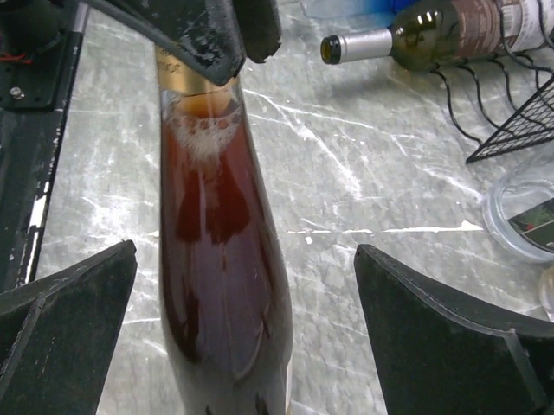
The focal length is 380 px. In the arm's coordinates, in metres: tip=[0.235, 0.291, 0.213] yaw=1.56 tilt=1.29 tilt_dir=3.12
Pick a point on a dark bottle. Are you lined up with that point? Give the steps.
Dark bottle: pixel (447, 30)
Going straight down, the gripper lands at: (242, 318)
Offset right in the picture: about 0.203 m
Offset up in the picture: about 0.275 m
Picture right, in the arm's axes = (cos(yaw), sin(yaw)) = (cos(1.56), sin(1.56)) = (0.011, 1.000)
Picture up, in the arm's axes = (-sin(yaw), cos(yaw)) = (-1.000, 0.011)
Move = offset right * picture right + offset up * picture up = 0.203 * (0.011, 1.000) + 0.275 * (-1.000, 0.011) = (-0.273, 0.206) m
Target = tip + move = (0.235, 0.291) + (-0.273, 0.206) = (-0.038, 0.497) m
Length of the move = sqrt((-0.273)^2 + 0.206^2) = 0.342 m
Lined up (within 0.02 m)? 0.342 >= 0.02, so no
